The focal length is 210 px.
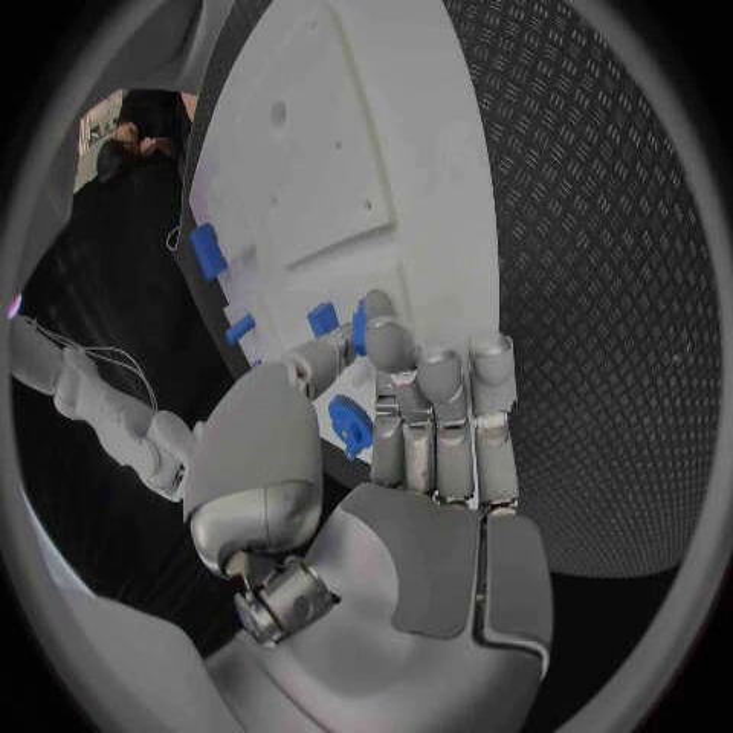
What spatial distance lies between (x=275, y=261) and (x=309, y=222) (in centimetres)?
7.2

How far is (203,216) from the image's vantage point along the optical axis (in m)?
0.22

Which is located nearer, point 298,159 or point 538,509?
point 298,159

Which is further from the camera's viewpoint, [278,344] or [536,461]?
[278,344]

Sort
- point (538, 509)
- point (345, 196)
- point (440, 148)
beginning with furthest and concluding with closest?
point (538, 509) → point (345, 196) → point (440, 148)

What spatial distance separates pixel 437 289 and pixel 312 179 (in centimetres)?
9.4

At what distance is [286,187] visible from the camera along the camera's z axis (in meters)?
0.12

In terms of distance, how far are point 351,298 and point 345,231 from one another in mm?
36

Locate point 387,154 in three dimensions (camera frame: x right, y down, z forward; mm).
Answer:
(9, -89, 86)

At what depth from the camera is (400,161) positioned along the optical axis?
0.277ft

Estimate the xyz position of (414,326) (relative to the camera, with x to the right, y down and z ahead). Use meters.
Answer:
(0.029, -0.022, 0.130)

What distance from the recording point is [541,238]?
0.230 feet

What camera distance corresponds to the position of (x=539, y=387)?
0.10m

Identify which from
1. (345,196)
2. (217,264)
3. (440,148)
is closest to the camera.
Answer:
(440,148)

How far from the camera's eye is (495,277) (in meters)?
0.09

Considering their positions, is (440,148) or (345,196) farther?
(345,196)

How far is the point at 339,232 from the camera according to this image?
115mm

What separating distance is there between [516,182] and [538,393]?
101mm

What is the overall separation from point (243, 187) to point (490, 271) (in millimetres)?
207

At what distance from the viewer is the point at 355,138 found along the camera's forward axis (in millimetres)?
81

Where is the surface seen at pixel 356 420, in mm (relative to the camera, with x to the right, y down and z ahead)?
(-13, 44, 214)

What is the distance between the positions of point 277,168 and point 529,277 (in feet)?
0.56

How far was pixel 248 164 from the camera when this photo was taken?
125 mm
